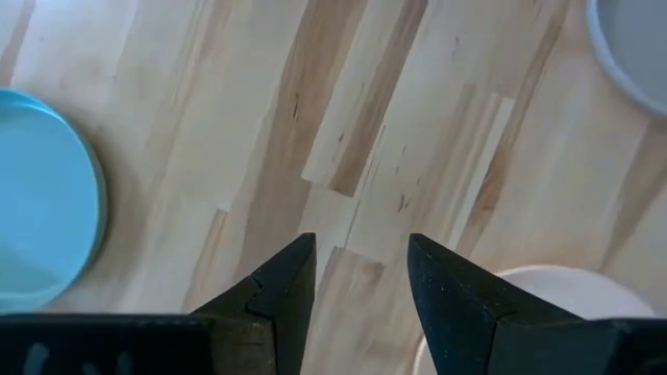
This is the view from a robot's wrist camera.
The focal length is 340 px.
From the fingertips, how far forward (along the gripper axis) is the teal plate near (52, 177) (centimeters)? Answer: Approx. 17.6 cm.
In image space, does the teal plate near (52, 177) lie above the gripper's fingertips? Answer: Yes.
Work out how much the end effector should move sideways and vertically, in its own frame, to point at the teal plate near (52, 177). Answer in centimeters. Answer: Left by 25.4 cm and down by 3.2 cm.
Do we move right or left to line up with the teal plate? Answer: Left.
